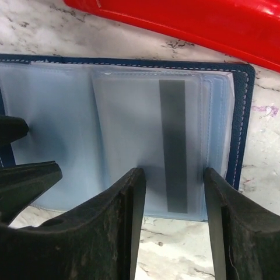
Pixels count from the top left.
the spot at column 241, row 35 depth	8.4 centimetres
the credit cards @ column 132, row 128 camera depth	14.5 centimetres
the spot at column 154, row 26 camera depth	9.6 centimetres
